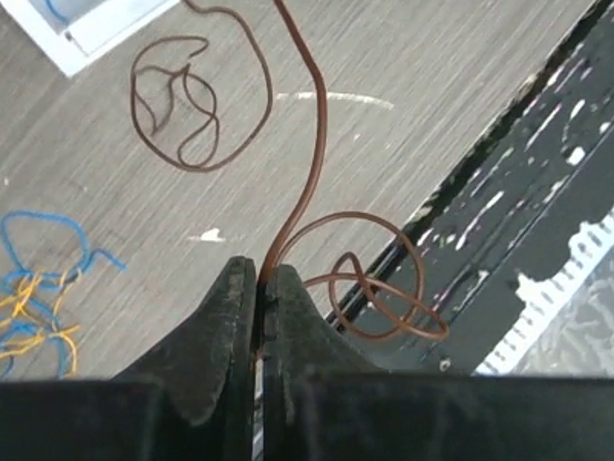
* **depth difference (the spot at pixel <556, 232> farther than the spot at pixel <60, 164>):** 4.0 inches
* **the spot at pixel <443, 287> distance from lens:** 18.7 inches
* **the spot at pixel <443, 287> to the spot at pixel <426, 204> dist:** 2.4 inches
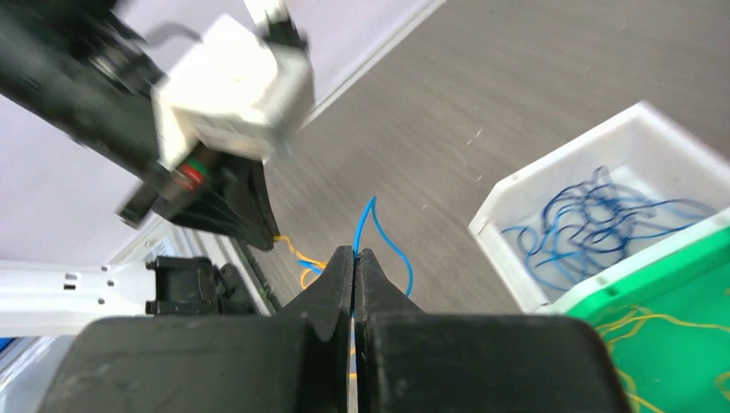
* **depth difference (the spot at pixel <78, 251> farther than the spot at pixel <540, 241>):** 9.6 inches
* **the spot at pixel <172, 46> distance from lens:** 20.7 inches
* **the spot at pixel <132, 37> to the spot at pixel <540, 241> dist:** 14.6 inches
